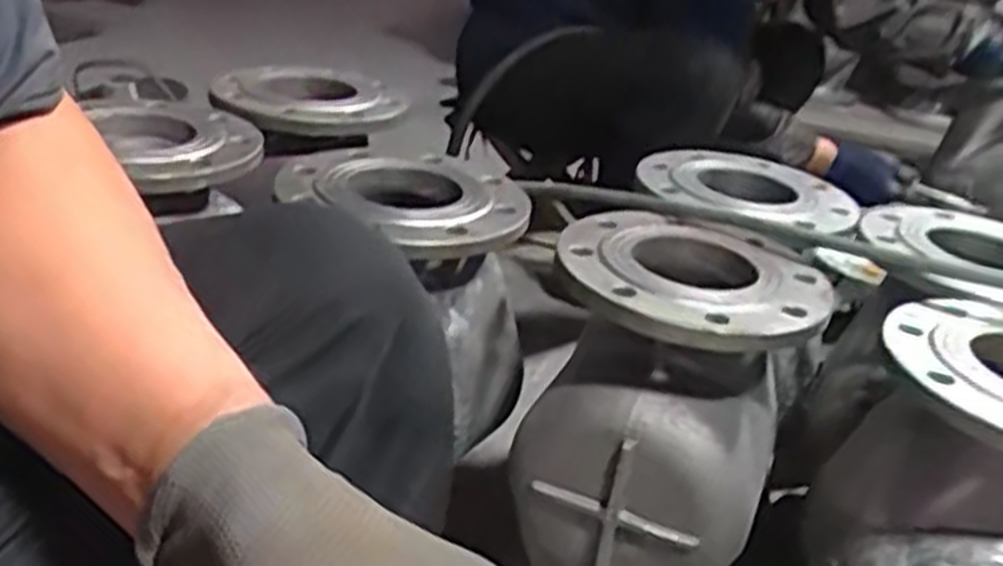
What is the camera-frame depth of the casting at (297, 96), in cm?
104.2
